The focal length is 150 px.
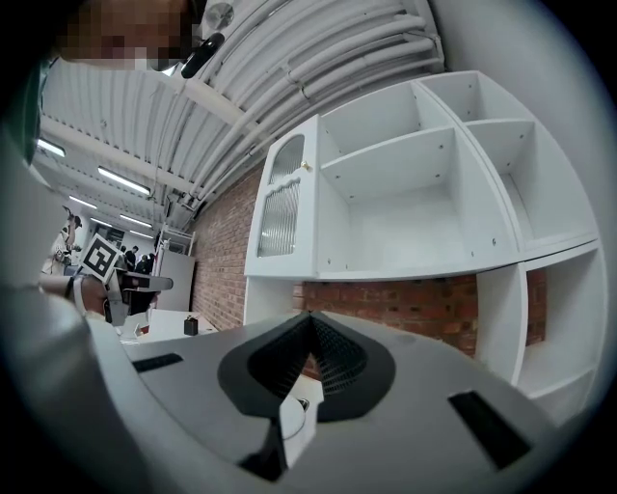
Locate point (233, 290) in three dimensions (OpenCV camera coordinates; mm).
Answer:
(-665, 431, 1141)

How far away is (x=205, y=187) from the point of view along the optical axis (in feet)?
6.37

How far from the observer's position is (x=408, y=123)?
0.46 meters

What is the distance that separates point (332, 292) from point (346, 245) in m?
0.24

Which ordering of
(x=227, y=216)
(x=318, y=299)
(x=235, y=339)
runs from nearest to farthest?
(x=235, y=339) < (x=318, y=299) < (x=227, y=216)

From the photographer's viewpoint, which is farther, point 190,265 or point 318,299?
point 190,265

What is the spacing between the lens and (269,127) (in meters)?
1.15

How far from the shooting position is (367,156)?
1.186 ft

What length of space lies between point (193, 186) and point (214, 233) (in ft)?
3.26

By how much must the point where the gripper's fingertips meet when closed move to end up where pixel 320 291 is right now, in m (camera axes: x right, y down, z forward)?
(0.054, 0.187, 0.559)

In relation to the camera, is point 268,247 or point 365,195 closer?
point 268,247

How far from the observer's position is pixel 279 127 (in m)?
1.23

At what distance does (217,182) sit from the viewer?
72.54 inches

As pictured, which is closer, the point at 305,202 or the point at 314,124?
the point at 305,202

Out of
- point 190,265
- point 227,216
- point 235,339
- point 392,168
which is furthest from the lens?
point 190,265

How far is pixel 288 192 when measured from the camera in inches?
18.57

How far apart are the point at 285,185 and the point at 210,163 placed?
172.4 cm

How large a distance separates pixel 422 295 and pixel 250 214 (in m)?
1.38

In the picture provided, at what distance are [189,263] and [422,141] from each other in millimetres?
2904

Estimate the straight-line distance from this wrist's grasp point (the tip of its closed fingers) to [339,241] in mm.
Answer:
381

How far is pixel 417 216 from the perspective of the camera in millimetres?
440

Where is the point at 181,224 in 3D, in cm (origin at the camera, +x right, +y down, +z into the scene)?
(-374.6, -48.8, 341.4)

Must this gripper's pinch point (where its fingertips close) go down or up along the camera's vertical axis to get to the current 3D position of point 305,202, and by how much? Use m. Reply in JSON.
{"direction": "up", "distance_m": 0.161}

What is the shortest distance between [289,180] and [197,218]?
3.89 m

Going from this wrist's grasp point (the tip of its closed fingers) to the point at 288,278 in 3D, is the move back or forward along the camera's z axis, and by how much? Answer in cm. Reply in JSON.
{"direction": "forward", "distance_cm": 29.9}

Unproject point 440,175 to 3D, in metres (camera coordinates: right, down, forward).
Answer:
(0.433, -0.221, 0.367)

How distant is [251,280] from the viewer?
0.50 meters
